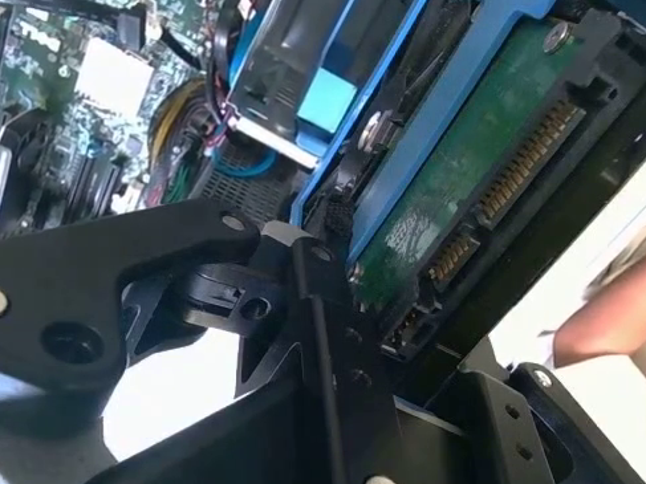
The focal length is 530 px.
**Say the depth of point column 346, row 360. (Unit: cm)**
approx. 8.2cm

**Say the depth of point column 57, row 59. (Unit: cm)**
approx. 38.8cm

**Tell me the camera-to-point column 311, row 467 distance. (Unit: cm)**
approx. 6.8cm

